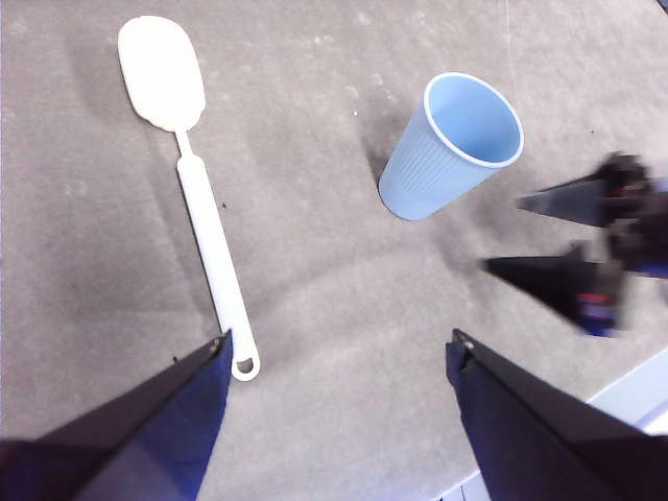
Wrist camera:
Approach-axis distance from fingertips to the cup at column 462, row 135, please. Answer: 28.0 cm
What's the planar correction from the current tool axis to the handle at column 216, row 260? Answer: 8.7 cm left, 4.9 cm down
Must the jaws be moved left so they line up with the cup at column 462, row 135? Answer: no
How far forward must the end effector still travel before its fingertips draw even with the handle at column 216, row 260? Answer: 19.0 cm
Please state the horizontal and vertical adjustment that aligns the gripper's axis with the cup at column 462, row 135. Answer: 9.8 cm right, 2.5 cm up
